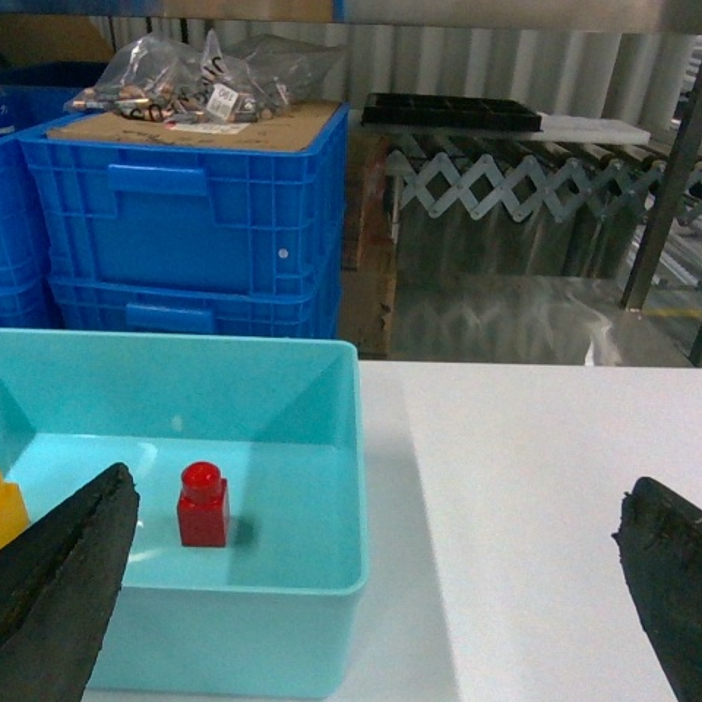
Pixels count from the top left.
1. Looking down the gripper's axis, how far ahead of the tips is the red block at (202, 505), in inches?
approximately 8.3 in
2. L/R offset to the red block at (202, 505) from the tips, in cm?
8.8 cm to the left
